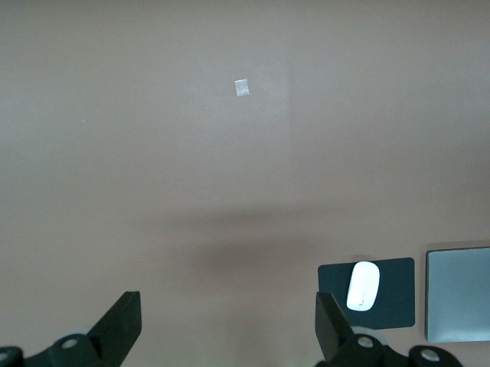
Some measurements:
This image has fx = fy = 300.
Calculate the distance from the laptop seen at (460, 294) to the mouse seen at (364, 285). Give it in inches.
8.5 inches
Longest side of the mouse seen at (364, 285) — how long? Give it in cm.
11.1 centimeters
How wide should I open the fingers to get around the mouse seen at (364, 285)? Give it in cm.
6.2 centimeters
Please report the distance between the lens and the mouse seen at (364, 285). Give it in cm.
62.4 centimeters
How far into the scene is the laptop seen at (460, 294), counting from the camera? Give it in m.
0.635 meters
